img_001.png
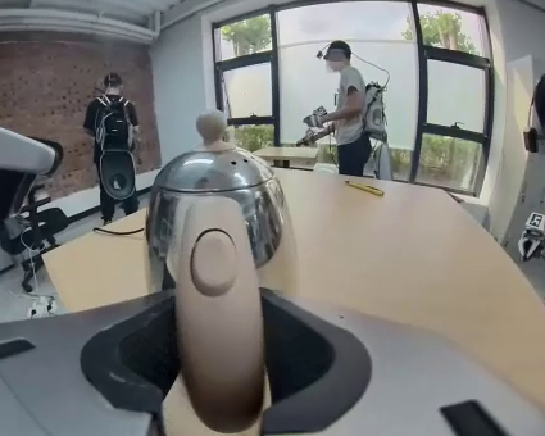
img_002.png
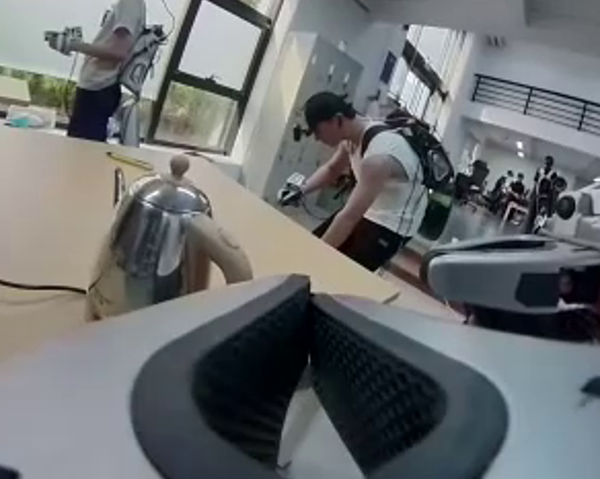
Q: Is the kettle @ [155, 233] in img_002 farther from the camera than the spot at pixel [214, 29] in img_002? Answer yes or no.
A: No.
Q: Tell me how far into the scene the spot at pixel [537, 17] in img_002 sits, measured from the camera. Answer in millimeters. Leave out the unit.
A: 1989
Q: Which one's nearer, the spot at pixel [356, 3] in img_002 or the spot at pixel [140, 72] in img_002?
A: spot at pixel [140, 72] in img_002
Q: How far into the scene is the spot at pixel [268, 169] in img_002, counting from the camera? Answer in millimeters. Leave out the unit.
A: 2798
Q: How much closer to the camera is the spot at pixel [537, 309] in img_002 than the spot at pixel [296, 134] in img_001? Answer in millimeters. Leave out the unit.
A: 2187
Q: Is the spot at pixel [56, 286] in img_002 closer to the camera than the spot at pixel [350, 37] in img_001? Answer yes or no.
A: Yes.
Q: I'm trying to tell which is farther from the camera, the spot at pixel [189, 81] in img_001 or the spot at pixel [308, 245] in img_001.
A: spot at pixel [189, 81] in img_001
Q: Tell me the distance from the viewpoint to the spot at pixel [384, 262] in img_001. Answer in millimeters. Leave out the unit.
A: 354
